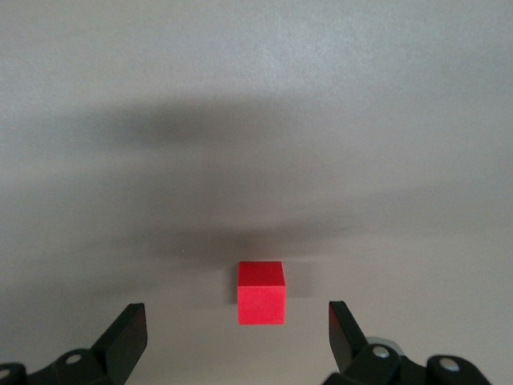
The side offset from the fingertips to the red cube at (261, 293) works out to 14 mm right.
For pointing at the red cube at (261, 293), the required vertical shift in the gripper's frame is down.
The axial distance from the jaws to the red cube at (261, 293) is 63 mm.
